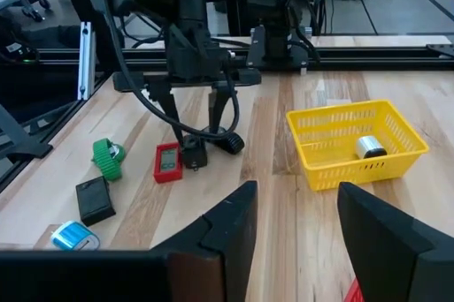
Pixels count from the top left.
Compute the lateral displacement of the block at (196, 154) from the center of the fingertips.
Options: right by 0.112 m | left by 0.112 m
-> left by 0.112 m
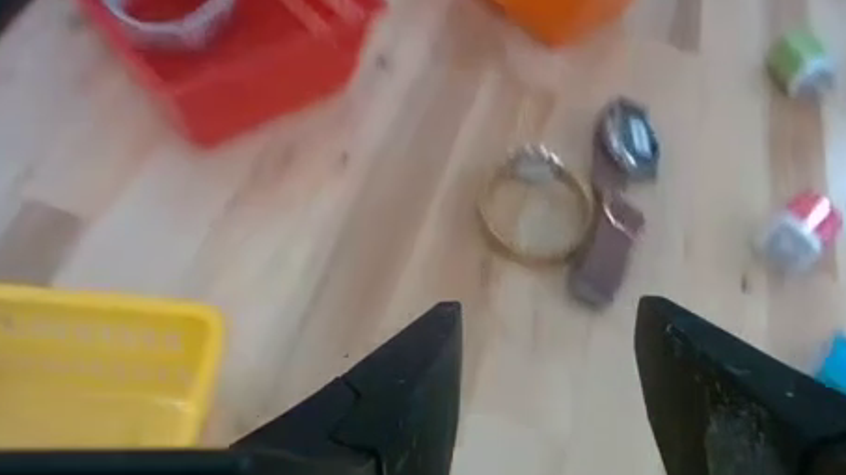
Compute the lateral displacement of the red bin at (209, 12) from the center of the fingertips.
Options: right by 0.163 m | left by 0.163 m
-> left by 0.163 m
